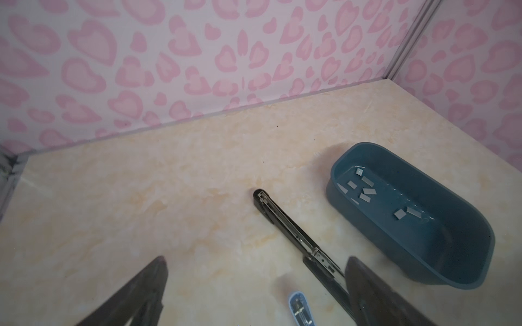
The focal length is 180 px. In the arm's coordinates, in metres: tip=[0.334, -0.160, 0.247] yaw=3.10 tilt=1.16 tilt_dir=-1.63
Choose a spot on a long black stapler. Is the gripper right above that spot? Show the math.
Long black stapler: at (294, 237)
Where the gripper would land: (246, 305)
Gap right in the picture ≈ 0.081 m
Gap up in the picture ≈ 0.085 m
Picture right, in the arm's axes = (cos(yaw), sin(yaw)) = (cos(3.10), sin(3.10)) = (-0.999, 0.042)
Picture up, in the arm's axes = (-sin(yaw), cos(yaw)) = (-0.042, -0.999)
Move = gap right × picture right + gap up × picture up = 0.081 × (-0.999, 0.042) + 0.085 × (-0.042, -0.999) = (-0.084, -0.082) m
Goal = tip + move = (0.334, -0.160) + (-0.084, -0.082) = (0.250, -0.242) m
Length of the move = √((-0.084)² + (-0.082)²) = 0.117 m
Lined up (within 0.02 m)? 0.117 ≥ 0.02, so no
